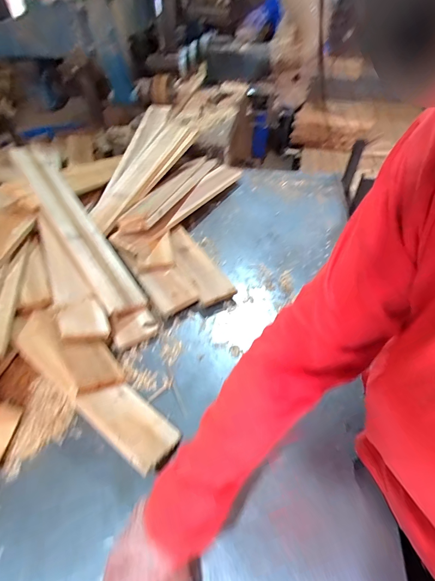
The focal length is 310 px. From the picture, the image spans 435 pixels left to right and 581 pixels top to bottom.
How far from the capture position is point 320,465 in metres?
0.441

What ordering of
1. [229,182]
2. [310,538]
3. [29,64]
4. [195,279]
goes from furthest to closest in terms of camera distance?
[29,64], [229,182], [195,279], [310,538]

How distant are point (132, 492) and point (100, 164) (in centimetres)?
84.7

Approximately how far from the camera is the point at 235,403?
0.324 metres

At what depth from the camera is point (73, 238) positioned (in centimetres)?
63.6

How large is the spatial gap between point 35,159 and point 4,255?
0.280m

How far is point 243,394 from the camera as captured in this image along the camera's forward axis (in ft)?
1.060

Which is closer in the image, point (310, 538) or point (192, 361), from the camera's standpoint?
point (310, 538)

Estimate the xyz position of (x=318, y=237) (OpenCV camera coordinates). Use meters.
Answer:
(0.262, -0.138, 0.798)

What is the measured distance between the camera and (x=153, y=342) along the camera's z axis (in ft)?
1.941

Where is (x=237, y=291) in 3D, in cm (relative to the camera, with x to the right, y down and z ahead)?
(4.2, 0.3, 65.7)

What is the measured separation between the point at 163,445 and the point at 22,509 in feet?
0.656

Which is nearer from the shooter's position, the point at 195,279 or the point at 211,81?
the point at 195,279

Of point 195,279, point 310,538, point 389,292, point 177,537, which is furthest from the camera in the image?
point 195,279

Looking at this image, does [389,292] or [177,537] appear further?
[177,537]

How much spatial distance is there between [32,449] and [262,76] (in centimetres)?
154.2

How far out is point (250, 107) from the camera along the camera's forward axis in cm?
138.2

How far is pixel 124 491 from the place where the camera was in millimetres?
429

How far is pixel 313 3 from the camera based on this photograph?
1.073 m

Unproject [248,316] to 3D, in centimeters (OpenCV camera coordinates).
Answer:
(6.4, 5.4, 63.1)

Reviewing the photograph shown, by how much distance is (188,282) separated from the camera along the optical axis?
668 mm

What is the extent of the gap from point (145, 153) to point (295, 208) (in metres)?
0.461

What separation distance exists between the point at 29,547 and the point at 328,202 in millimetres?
949
